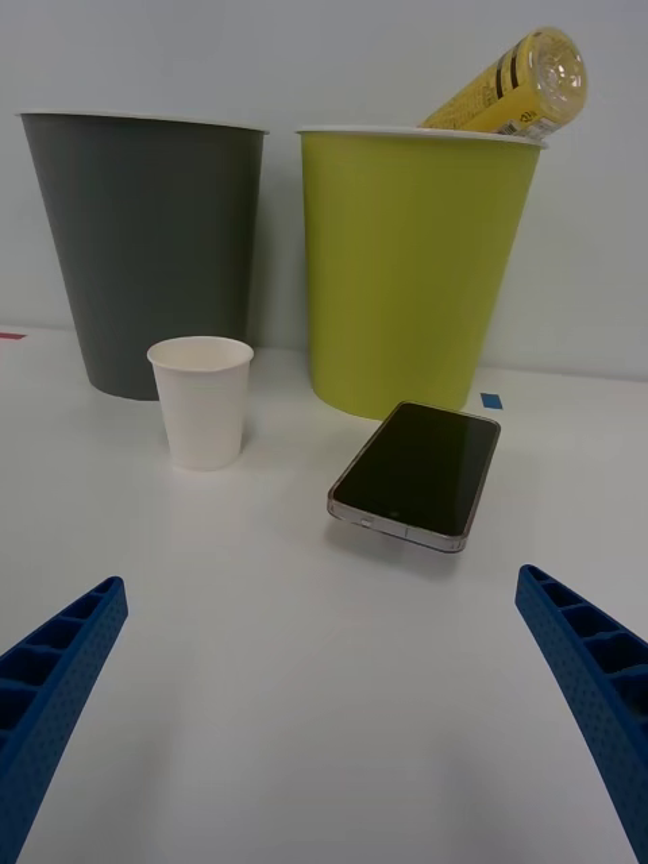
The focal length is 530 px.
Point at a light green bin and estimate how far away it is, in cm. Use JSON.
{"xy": [408, 259], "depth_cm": 40.5}
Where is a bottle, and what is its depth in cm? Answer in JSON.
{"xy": [543, 83], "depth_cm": 34.8}
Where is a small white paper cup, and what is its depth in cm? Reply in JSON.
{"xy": [203, 394], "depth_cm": 35.0}
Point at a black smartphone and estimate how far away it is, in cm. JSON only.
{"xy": [424, 475], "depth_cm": 32.5}
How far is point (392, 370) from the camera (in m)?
0.46
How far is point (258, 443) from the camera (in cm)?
43.2
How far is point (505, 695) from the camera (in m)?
0.24
